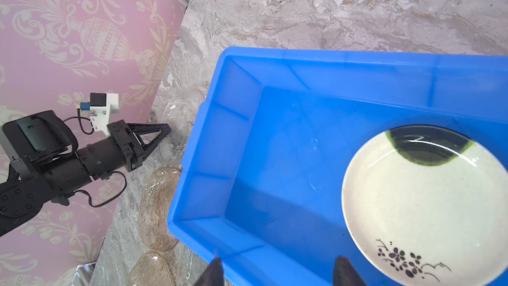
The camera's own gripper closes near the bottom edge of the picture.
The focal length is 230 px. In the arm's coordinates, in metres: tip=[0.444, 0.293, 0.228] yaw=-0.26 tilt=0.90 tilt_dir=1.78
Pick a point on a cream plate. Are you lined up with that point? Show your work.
Cream plate: pixel (433, 209)
Spot straight below the gripper: (361, 240)
Offset right in the image ≈ 0.071 m
Offset up in the image ≈ 0.029 m
Image right, in the arm's axes = (cos(yaw), sin(yaw)) = (cos(-0.26), sin(-0.26)) = (0.966, -0.257)
Image up, in the arm's axes = (-sin(yaw), cos(yaw)) = (0.257, 0.966)
Move = offset right × image right + offset up × image up = 0.071 × (0.966, -0.257) + 0.029 × (0.257, 0.966) = (0.076, 0.010) m
Goal = tip + move = (0.444, 0.293) + (0.076, 0.010) = (0.520, 0.303) m
Length of the move = √(0.076² + 0.010²) = 0.077 m
Lined up (within 0.02 m)? 0.077 ≥ 0.02, so no
